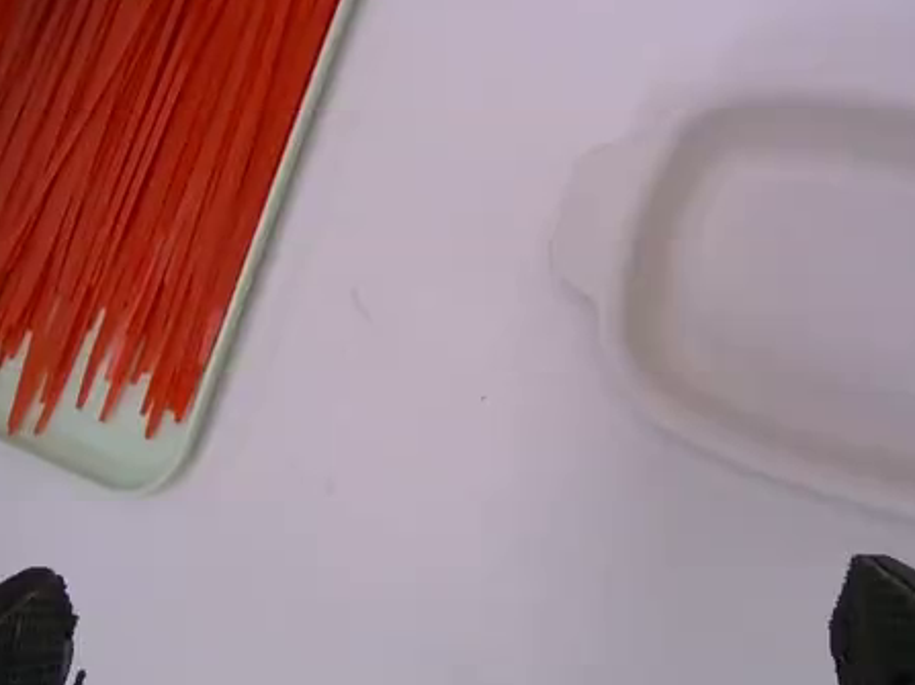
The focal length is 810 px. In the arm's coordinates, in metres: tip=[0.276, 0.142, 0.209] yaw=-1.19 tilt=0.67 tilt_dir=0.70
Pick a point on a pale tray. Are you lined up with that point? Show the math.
Pale tray: at (99, 452)
Spot straight below the gripper: (604, 501)
Error right in the picture ≈ -0.239 m
Error up in the picture ≈ 0.021 m
Picture right, in the arm's axes = (cos(yaw), sin(yaw)) = (cos(-1.19), sin(-1.19)) = (0.372, -0.928)
Picture up, in the arm's axes = (-sin(yaw), cos(yaw)) = (0.928, 0.372)
Move = error right × picture right + error up × picture up = -0.239 × (0.372, -0.928) + 0.021 × (0.928, 0.372) = (-0.069, 0.230) m
New position = tip + move = (0.276, 0.142) + (-0.069, 0.230) = (0.207, 0.372) m
Distance to move = √((-0.069)² + 0.230²) = 0.240 m
Lined up (within 0.02 m)? 0.240 ≥ 0.02, so no
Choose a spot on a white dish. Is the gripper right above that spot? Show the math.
White dish: at (602, 234)
Spot straight below the gripper: (604, 501)
Error right in the picture ≈ 0.007 m
Error up in the picture ≈ 0.102 m
Picture right, in the arm's axes = (cos(yaw), sin(yaw)) = (cos(-1.19), sin(-1.19)) = (0.372, -0.928)
Picture up, in the arm's axes = (-sin(yaw), cos(yaw)) = (0.928, 0.372)
Move = error right × picture right + error up × picture up = 0.007 × (0.372, -0.928) + 0.102 × (0.928, 0.372) = (0.097, 0.031) m
New position = tip + move = (0.276, 0.142) + (0.097, 0.031) = (0.373, 0.173) m
Distance to move = √(0.097² + 0.031²) = 0.102 m
Lined up (within 0.02 m)? 0.102 ≥ 0.02, so no
